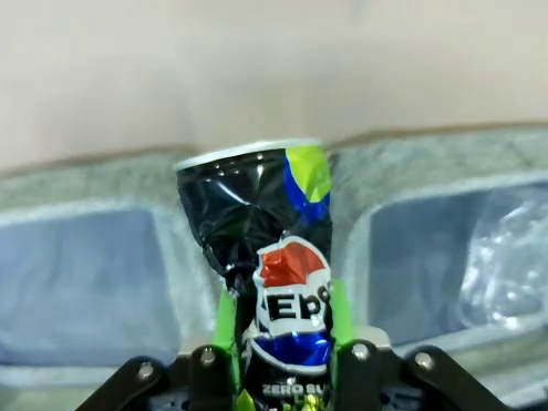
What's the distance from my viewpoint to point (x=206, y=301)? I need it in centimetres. 30.1 centimetres
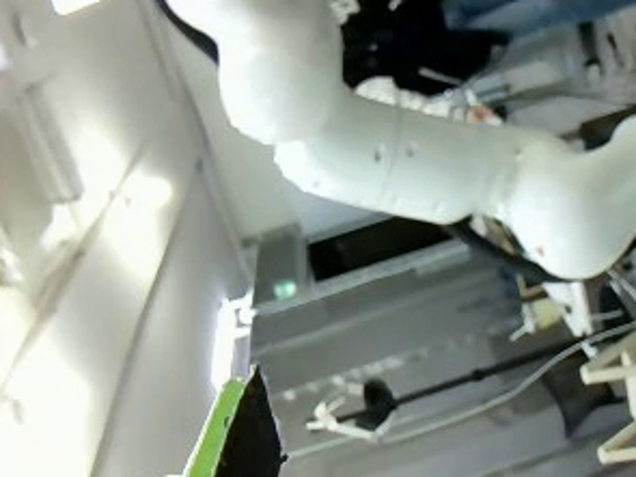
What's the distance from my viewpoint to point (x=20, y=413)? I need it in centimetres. 259.8 centimetres
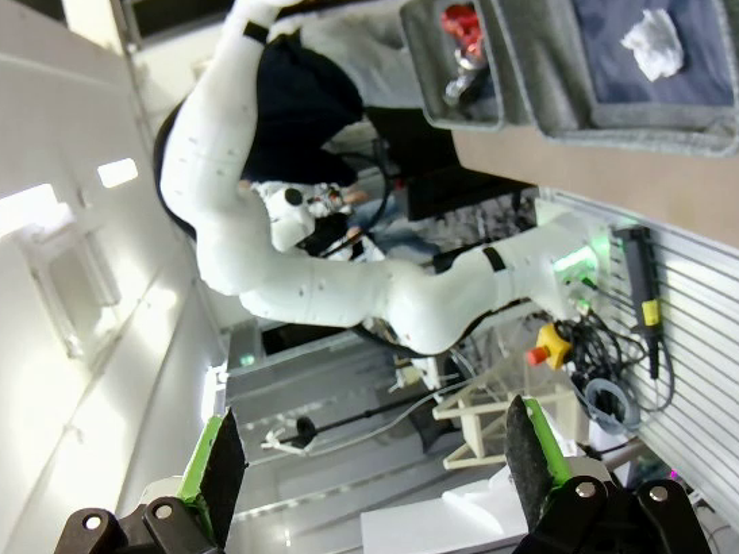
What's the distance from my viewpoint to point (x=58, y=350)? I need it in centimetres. 234.8 centimetres
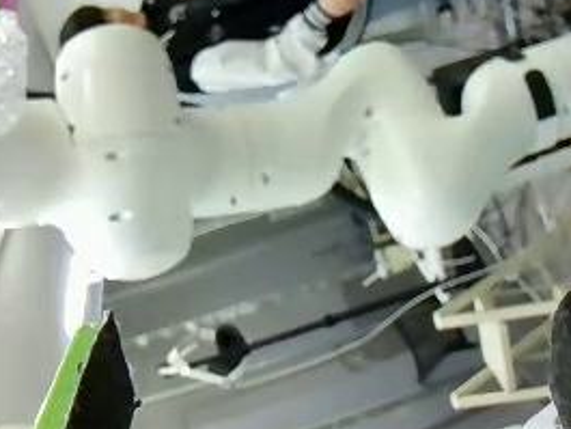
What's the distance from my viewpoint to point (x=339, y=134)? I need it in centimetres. 81.4 centimetres
